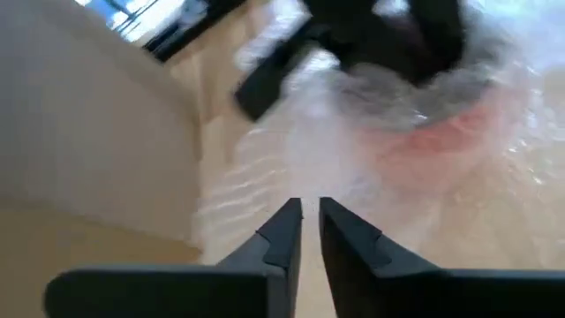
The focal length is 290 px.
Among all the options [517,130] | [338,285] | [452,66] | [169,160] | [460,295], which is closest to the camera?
[460,295]

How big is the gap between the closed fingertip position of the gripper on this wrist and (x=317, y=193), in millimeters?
155

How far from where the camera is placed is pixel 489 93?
8.79 inches

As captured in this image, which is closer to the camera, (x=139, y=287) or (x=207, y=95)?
(x=139, y=287)

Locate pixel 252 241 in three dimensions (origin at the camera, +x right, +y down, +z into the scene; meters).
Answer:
(-0.008, 0.020, 0.072)

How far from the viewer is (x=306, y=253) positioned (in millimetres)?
248

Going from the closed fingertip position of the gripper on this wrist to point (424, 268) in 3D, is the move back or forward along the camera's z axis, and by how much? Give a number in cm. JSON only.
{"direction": "back", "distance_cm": 5.2}

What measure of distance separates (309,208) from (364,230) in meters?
0.187

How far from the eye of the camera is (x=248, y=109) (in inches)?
6.55

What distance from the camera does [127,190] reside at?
0.245 m

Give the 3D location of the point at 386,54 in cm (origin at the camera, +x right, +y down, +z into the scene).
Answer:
(5.3, -5.6, 14.9)

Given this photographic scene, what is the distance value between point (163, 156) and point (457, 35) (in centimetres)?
27.5

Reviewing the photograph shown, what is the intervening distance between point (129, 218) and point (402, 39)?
0.236m

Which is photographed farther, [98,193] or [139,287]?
[98,193]

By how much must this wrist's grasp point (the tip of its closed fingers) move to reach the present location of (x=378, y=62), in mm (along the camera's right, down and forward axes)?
(40, -72, 43)

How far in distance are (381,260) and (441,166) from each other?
18.8 centimetres

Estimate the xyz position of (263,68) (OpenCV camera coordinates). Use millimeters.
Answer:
(-12, -52, 160)

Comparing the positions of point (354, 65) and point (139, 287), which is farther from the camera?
point (354, 65)

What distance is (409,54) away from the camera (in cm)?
15.0

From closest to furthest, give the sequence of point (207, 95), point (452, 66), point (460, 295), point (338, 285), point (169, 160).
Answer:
point (460, 295) < point (338, 285) < point (452, 66) < point (169, 160) < point (207, 95)

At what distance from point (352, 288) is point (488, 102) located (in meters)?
0.224

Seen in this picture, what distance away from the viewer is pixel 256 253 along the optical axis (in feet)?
0.212

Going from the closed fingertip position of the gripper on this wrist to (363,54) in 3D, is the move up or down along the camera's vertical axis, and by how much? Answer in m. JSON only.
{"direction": "up", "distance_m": 0.075}

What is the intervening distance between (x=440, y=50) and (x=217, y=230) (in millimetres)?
256

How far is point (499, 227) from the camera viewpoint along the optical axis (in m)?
0.187

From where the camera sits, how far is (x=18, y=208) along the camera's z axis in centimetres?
17.5

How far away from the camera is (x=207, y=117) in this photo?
39.2cm
